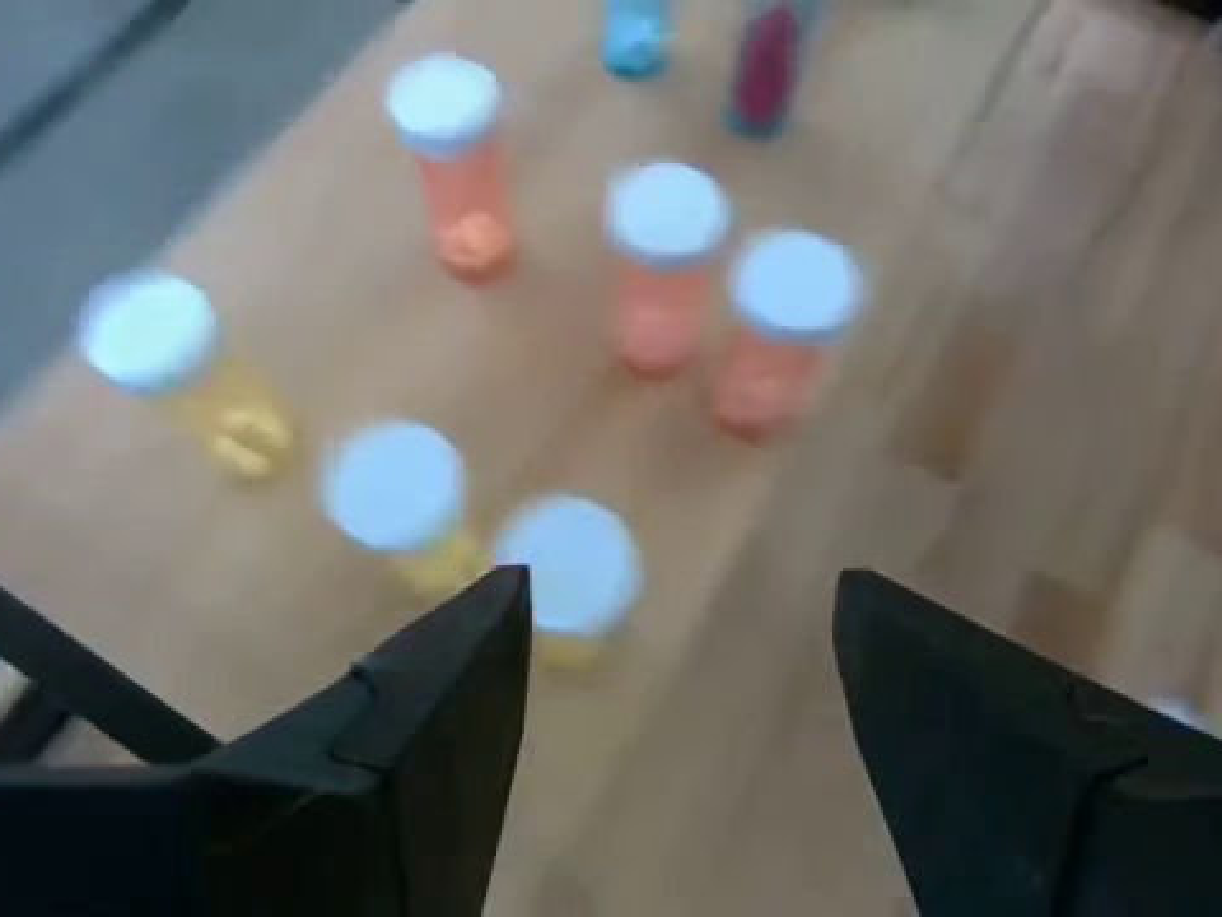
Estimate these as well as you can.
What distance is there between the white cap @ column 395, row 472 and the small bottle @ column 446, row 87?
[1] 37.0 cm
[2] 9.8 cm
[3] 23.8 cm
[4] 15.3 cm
2
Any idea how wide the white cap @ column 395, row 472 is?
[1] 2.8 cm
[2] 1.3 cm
1
